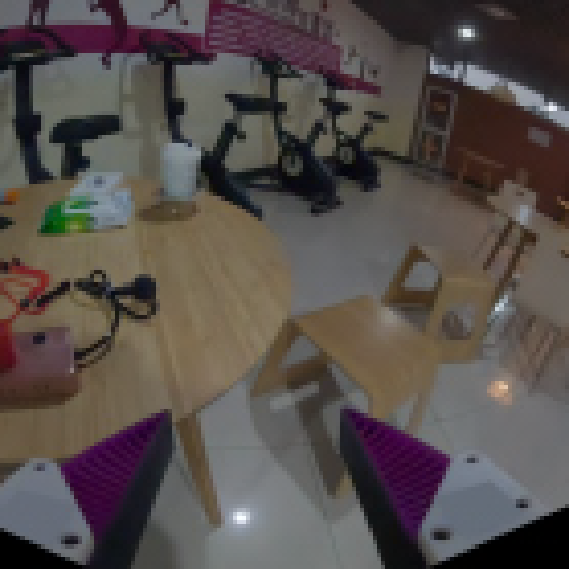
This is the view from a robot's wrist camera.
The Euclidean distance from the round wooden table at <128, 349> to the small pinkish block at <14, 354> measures 147 mm.
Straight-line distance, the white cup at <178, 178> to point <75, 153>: 793 mm.
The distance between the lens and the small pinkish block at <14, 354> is 298 mm.
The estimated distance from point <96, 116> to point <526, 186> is 7078 mm.
